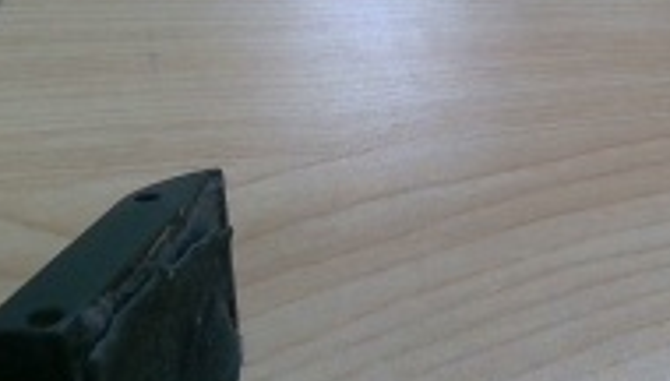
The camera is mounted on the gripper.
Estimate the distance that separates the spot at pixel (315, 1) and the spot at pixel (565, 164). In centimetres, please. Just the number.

8.0

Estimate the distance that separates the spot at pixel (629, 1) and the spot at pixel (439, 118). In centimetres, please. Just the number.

8.4

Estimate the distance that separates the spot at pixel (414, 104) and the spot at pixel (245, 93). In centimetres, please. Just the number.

3.8

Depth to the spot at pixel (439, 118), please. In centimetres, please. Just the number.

17.7

